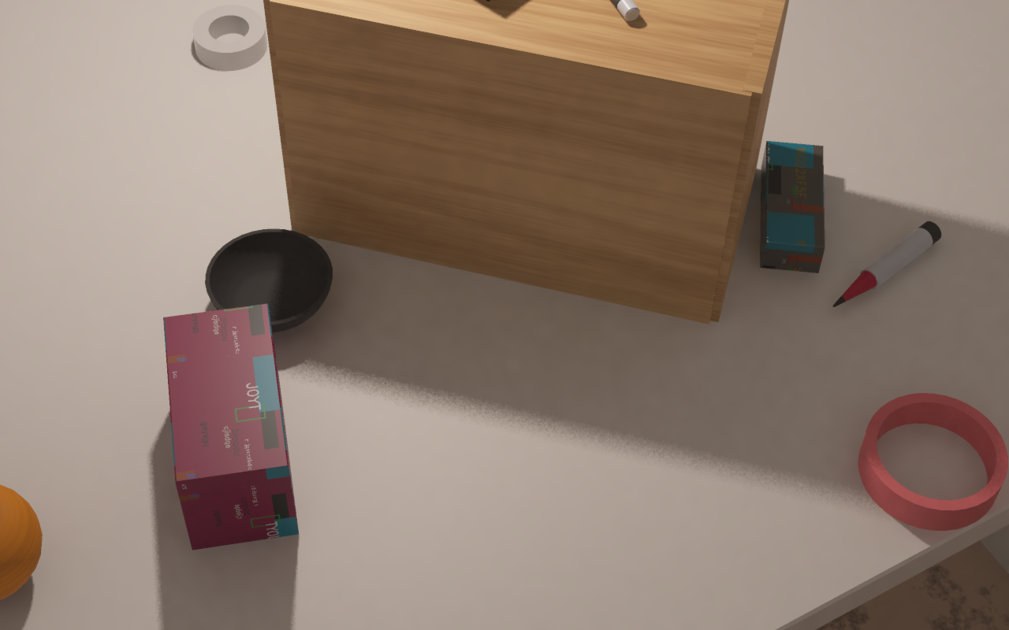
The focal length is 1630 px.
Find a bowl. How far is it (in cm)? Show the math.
Position in the image: (271, 276)
Opposite edges: (215, 254), (325, 298)
Span in the image = √((325 − 215)² + (298 − 254)²) = 118 px
Physical span ≈ 8.3 cm
Depth = focal length × physical span / span in the image = 1630 × 8.3 / 118 = 114.7 cm
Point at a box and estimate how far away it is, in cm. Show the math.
Position in the image: (228, 427)
Opposite edges: (212, 311), (241, 541)
Span in the image = √((241 − 212)² + (541 − 311)²) = 232 px
Physical span ≈ 14.7 cm
Depth = focal length × physical span / span in the image = 1630 × 14.7 / 232 = 103.3 cm
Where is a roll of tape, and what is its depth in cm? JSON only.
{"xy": [234, 50], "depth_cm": 128.0}
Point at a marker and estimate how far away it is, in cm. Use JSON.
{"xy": [893, 261], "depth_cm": 115.9}
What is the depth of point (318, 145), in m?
1.107
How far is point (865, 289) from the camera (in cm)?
115.0
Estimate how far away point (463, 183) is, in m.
1.097
